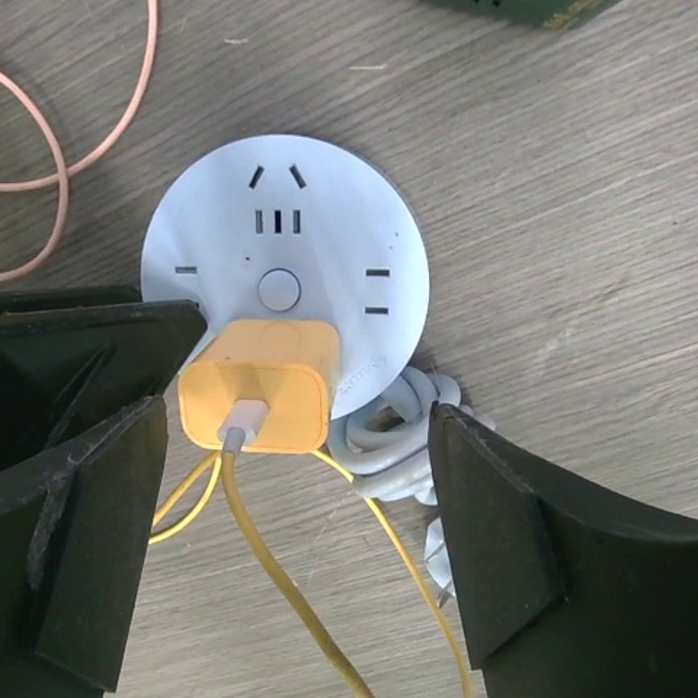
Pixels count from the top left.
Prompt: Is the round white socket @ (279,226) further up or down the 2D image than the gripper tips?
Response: up

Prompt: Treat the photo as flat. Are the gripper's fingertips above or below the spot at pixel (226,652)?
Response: above

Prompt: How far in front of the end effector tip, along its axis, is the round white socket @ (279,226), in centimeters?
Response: about 6.7 cm

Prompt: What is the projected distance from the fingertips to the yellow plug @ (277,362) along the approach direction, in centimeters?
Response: about 1.3 cm

